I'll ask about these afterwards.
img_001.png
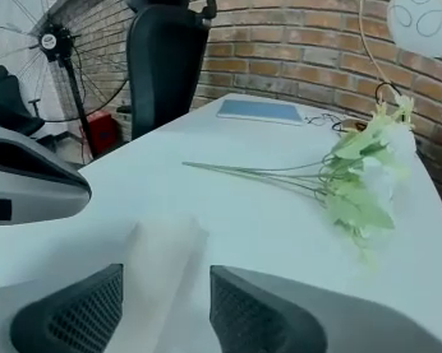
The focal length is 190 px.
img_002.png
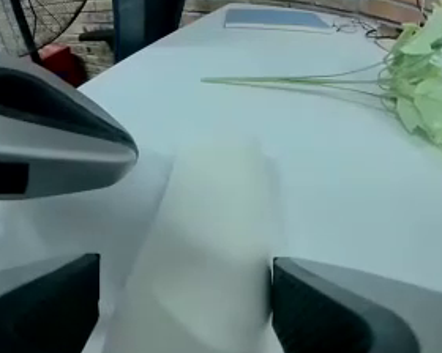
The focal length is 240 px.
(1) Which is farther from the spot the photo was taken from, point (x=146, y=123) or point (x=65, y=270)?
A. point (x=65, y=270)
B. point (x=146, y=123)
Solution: B
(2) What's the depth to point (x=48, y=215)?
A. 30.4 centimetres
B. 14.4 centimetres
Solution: B
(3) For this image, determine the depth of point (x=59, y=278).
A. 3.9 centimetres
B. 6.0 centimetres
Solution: B
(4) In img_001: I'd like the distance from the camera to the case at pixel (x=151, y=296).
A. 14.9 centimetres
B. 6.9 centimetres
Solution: A
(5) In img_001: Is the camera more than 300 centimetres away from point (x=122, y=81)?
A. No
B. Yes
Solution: A
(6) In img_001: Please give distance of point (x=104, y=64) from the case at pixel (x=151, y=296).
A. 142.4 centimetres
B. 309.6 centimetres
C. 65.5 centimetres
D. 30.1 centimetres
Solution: A
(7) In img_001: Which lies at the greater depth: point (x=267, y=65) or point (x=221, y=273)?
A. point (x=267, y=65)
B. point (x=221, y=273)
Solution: A
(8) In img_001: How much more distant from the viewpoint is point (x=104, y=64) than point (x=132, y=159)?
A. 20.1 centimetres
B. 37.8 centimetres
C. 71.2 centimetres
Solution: C
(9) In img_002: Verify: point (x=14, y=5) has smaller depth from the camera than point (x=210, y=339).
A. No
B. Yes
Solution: A
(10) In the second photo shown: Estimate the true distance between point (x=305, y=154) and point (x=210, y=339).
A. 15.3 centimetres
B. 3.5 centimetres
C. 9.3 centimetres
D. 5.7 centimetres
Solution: A
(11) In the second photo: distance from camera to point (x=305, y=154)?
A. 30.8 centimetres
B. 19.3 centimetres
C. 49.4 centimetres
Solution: B
